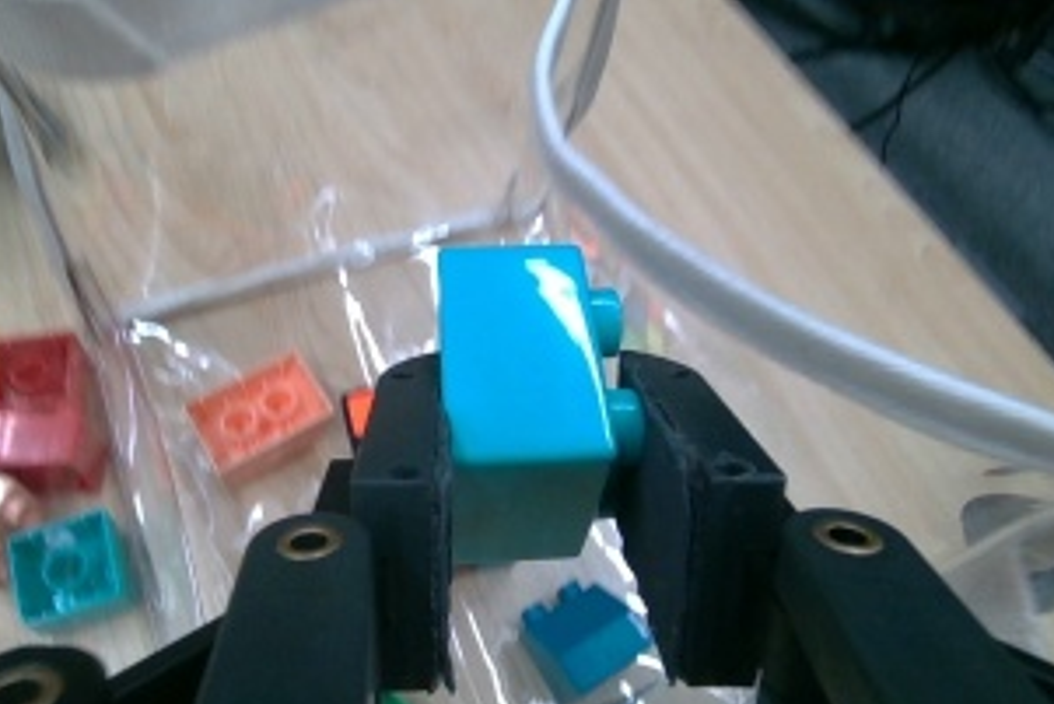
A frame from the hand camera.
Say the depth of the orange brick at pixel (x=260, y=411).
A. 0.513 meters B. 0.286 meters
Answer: B. 0.286 meters
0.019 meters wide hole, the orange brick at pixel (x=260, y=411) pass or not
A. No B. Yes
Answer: A. No
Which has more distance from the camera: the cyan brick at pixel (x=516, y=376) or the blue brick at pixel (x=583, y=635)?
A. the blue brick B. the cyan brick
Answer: A. the blue brick
